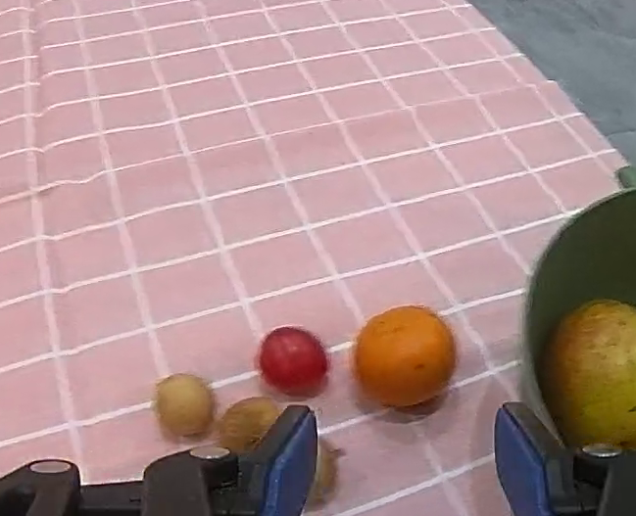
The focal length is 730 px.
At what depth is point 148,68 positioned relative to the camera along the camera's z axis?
487mm

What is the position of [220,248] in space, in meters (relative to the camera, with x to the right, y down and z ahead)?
(-0.051, -0.005, 0.376)

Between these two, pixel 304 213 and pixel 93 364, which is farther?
pixel 304 213

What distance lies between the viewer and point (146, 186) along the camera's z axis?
15.99 inches

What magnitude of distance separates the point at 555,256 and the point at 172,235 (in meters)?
0.201

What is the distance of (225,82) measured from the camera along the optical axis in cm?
47.5

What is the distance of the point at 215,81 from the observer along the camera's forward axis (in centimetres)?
47.7

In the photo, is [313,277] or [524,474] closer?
[524,474]

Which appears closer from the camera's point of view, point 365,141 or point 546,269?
point 546,269

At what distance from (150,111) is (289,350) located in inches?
8.63

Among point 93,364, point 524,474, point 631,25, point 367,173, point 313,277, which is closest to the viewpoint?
point 524,474

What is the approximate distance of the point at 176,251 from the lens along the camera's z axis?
0.374m

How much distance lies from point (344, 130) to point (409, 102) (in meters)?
0.055

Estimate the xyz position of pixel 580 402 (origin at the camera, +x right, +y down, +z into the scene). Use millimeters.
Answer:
(100, 57, 265)

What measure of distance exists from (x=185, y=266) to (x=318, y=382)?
100mm

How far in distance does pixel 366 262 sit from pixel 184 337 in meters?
0.100

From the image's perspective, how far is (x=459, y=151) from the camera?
17.05 inches

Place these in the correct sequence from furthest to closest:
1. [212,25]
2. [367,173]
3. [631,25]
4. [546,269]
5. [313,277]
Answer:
[631,25] → [212,25] → [367,173] → [313,277] → [546,269]

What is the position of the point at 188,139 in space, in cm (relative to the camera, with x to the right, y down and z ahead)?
(-7.9, -7.1, 43.4)

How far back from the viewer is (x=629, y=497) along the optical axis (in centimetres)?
8.4

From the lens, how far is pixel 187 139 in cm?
43.4

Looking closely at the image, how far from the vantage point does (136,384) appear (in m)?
0.319

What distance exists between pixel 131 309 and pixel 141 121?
14.9cm
